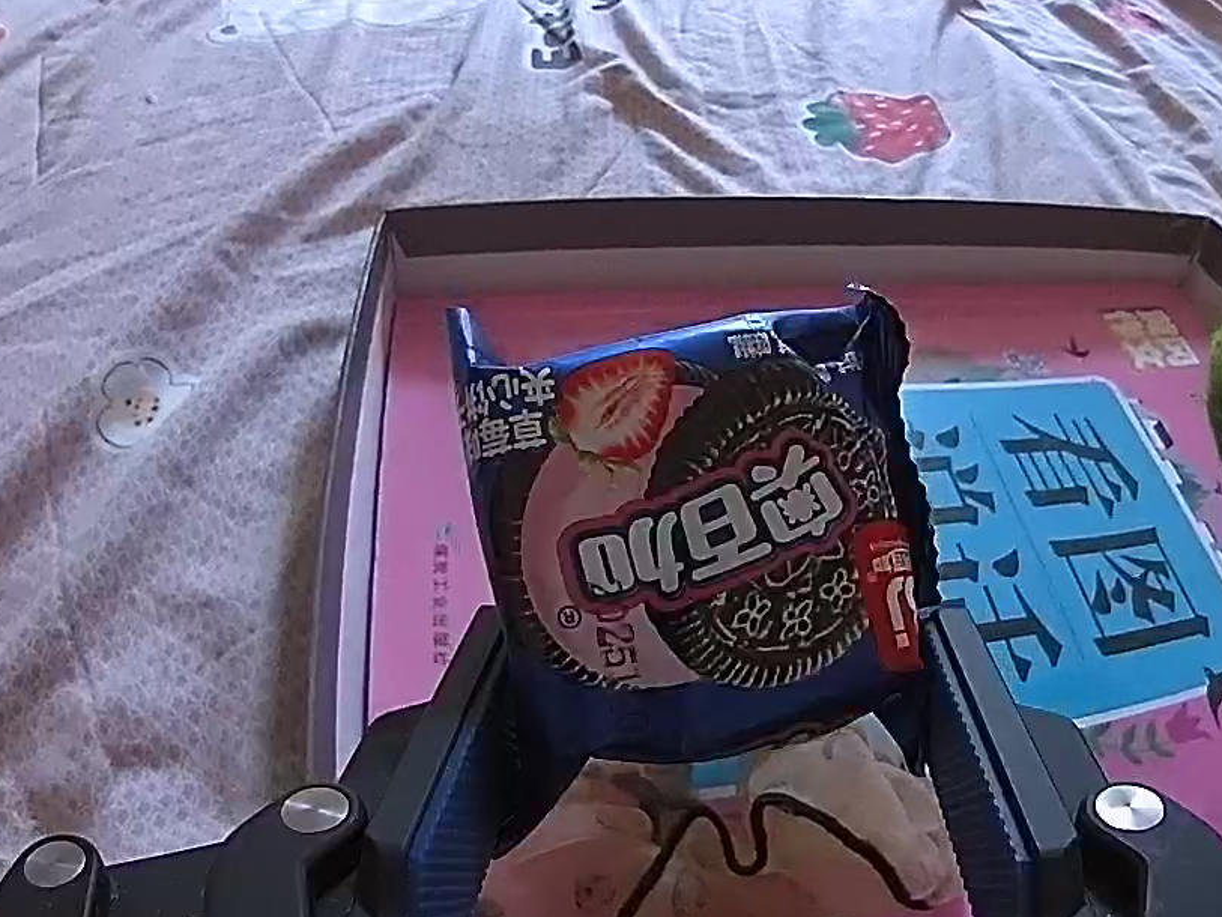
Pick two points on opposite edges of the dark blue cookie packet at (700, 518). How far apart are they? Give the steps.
Physical size ≈ 5.1 cm
Edges: (677, 331), (729, 755)
Apparent size = √((729 - 677)² + (755 - 331)²) = 427 px
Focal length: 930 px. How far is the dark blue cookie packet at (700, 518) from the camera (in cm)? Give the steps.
Distance from the camera = focal length · physical size / apparent size = 930 · 5.1 / 427 = 11.1 cm
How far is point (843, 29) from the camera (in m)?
0.453
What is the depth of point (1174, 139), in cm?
43.6
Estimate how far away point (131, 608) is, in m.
0.185
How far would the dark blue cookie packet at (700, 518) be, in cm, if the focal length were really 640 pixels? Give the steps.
Distance from the camera = focal length · physical size / apparent size = 640 · 5.1 / 427 = 7.6 cm
